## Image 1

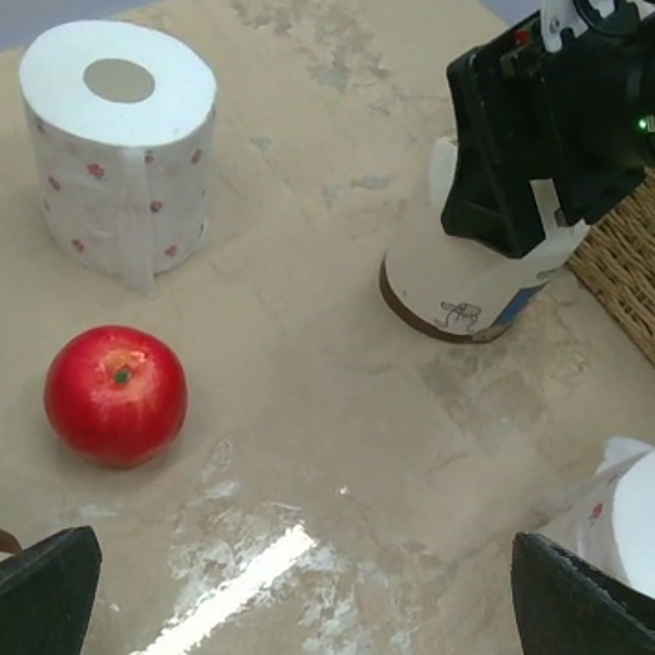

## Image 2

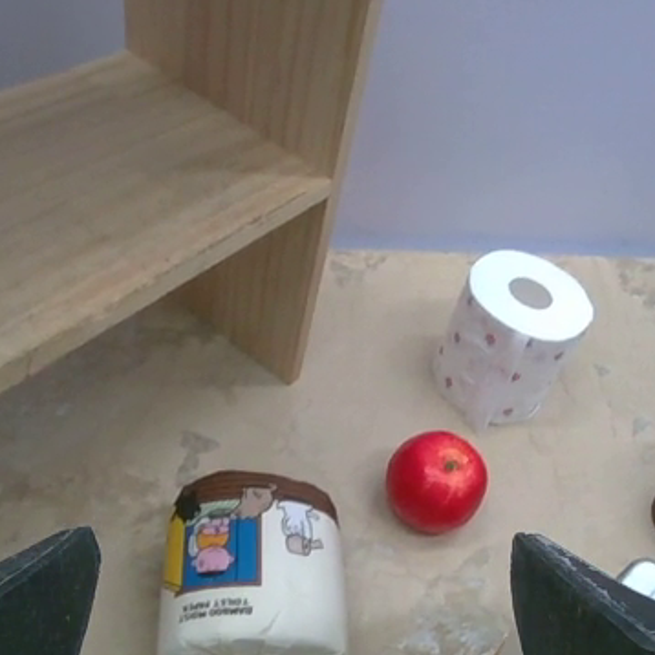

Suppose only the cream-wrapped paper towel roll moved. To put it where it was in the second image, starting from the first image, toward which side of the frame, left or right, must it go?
Right.

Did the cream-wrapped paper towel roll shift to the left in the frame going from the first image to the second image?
No.

